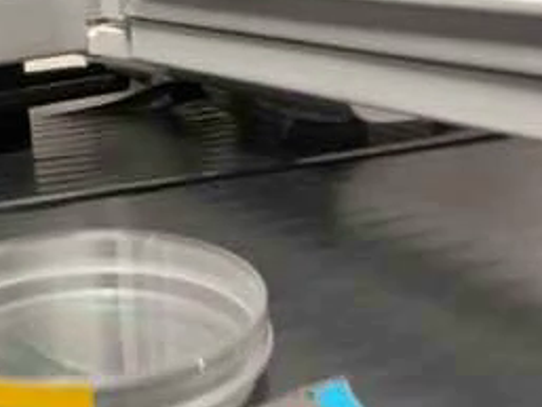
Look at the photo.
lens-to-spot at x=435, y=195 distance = 0.393 metres
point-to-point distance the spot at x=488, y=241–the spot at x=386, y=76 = 0.073 metres
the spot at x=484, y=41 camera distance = 0.329 metres
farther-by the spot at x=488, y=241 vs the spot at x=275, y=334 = 0.074 metres
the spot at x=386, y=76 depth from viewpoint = 0.366 metres
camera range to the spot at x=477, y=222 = 0.362 metres
